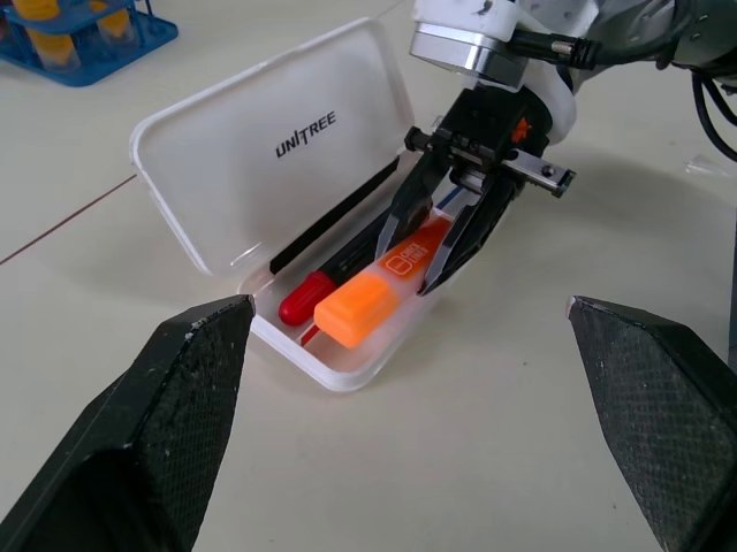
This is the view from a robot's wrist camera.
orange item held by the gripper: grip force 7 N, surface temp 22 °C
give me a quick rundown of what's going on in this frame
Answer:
A robot arm with a black two-finger gripper is holding an orange highlighter-like item at an open white case on a pale tabletop. A dark marker with a red cap also lies in the case, and a blue rack holding containers with orange contents sits in the top-left corner. Two dark, textured gripper fingers frame the view from the left and right edges.
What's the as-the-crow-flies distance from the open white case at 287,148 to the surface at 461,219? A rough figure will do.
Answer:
About 4 inches.
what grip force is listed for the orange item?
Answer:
7 N
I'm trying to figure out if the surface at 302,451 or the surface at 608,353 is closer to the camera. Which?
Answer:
The surface at 608,353.
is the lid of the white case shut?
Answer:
No, the lid is open.
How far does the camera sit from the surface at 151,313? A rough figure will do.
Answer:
About 10 inches.
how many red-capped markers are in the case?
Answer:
There is one red-capped marker in the case.
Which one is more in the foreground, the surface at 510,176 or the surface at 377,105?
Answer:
The surface at 510,176.
